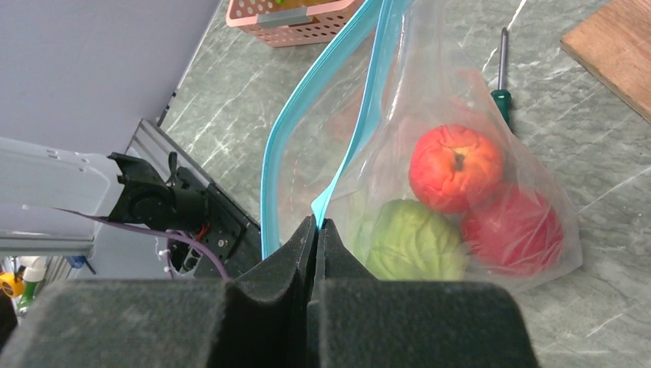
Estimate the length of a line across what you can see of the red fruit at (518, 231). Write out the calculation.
Actual span ≈ 6.4 cm
Endpoints: (481, 261), (550, 207)
Span in pixels = sqrt((550 - 481)^2 + (261 - 207)^2) = 88 px
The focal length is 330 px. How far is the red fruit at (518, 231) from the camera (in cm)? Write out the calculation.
Depth = focal length * actual span / span in pixels = 330 * 6.4 / 88 = 24.0 cm
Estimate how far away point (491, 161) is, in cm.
22.9
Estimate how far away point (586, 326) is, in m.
0.26
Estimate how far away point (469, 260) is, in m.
0.26
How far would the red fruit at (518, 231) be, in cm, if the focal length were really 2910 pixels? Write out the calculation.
Depth = focal length * actual span / span in pixels = 2910 * 6.4 / 88 = 211.6 cm
